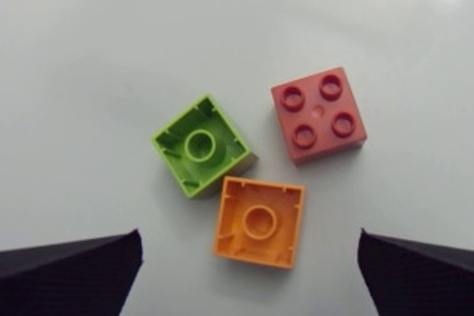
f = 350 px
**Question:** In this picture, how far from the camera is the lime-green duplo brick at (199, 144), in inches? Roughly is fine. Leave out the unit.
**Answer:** 6

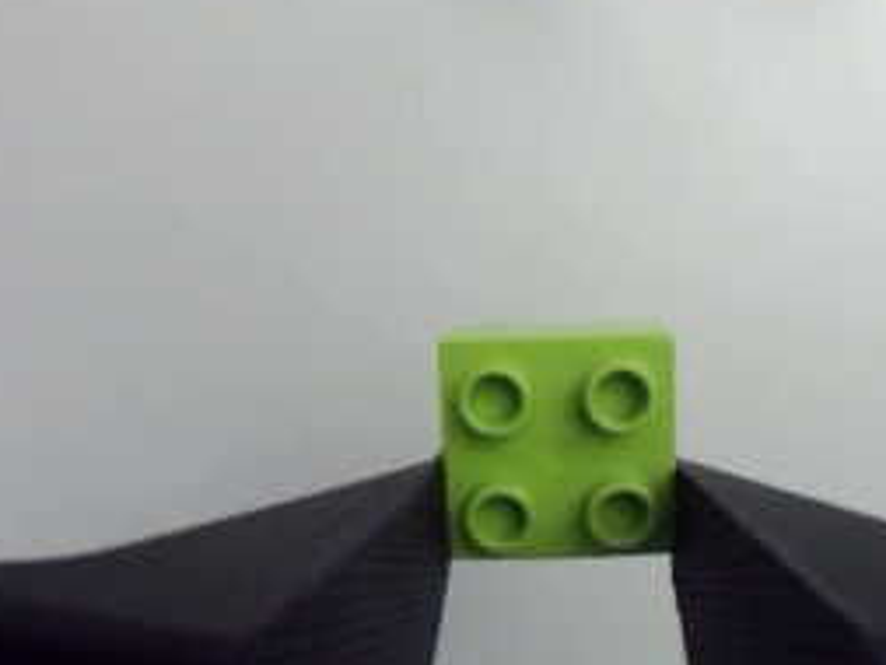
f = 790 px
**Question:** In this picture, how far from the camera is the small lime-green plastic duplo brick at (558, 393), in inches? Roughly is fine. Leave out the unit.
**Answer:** 4

